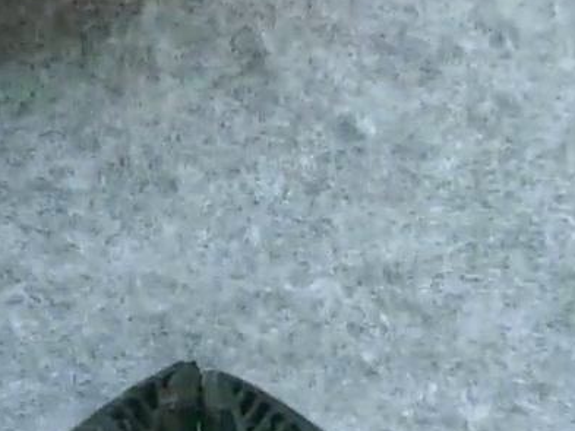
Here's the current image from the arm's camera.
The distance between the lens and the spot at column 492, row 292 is fifteen centimetres.
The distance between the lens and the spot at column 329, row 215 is fifteen centimetres.
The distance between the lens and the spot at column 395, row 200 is fifteen centimetres.
